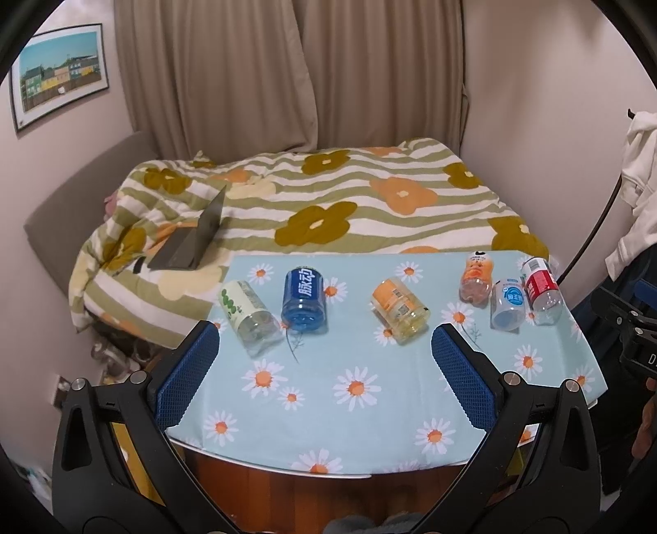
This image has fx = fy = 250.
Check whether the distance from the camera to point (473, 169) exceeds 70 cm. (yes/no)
Yes.
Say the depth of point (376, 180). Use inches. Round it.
About 42 in.
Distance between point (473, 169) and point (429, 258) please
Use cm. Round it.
I'd say 122 cm.
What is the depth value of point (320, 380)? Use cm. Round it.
The camera is 32 cm from point (320, 380).
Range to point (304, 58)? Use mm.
Around 1083 mm.
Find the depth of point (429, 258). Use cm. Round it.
It's about 49 cm away.
